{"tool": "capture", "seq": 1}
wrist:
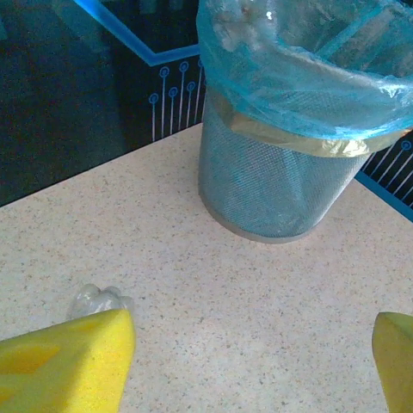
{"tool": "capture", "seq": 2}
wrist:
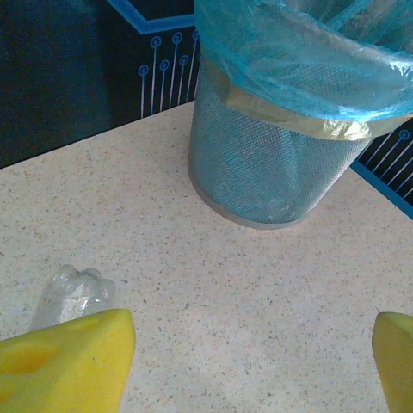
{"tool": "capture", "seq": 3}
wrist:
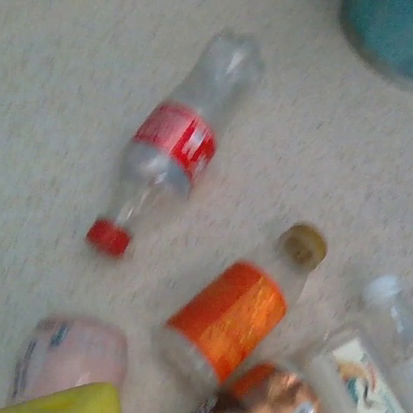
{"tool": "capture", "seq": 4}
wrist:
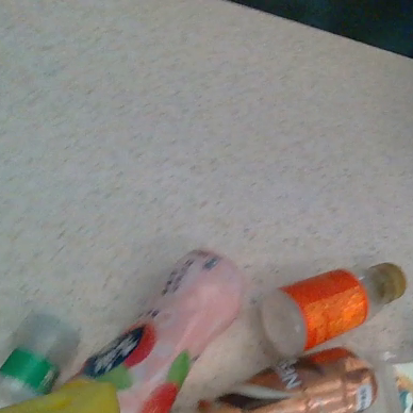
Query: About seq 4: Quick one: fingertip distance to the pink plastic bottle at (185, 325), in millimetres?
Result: 204 millimeters
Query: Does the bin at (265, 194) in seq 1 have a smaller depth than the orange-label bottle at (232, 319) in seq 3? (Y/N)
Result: N
